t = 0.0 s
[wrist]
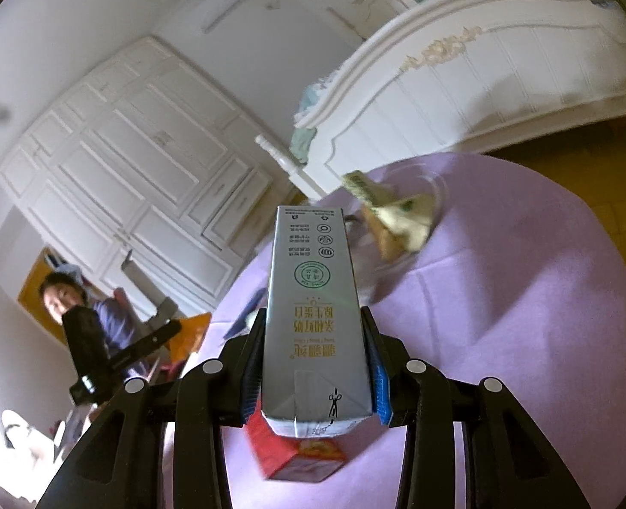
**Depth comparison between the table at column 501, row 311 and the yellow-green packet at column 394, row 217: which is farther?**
The yellow-green packet

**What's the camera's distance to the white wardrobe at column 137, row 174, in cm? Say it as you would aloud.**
One hundred eighty-three centimetres

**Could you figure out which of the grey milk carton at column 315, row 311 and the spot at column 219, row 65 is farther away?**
The spot at column 219, row 65

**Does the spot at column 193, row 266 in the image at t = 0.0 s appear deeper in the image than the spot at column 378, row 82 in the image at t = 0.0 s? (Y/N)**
Y

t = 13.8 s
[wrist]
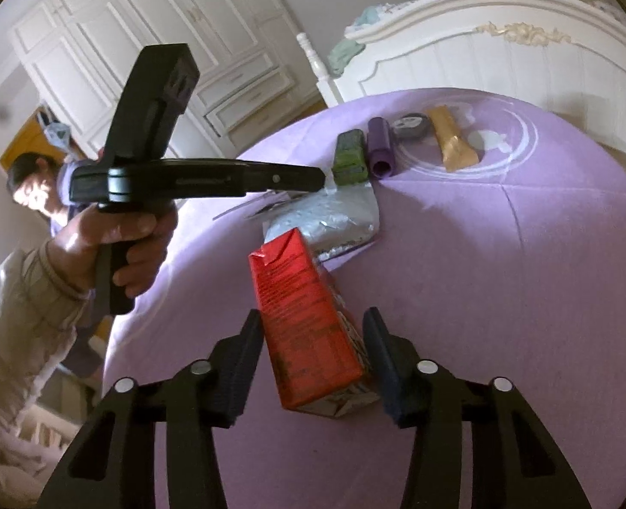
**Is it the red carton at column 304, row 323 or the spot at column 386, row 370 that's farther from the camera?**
The red carton at column 304, row 323

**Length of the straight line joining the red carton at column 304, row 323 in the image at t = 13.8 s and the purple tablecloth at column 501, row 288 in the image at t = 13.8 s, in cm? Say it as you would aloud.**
Eleven centimetres

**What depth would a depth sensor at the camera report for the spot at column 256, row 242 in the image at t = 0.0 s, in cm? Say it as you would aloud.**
Two hundred forty-five centimetres

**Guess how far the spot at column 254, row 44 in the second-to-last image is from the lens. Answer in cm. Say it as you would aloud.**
Two hundred nineteen centimetres

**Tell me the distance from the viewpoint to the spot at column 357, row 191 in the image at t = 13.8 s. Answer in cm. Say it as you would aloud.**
Twenty-two centimetres

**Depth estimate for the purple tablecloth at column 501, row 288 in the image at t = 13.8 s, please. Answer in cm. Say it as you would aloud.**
Twelve centimetres

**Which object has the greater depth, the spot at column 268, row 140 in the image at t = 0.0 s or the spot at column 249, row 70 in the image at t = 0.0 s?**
The spot at column 249, row 70 in the image at t = 0.0 s

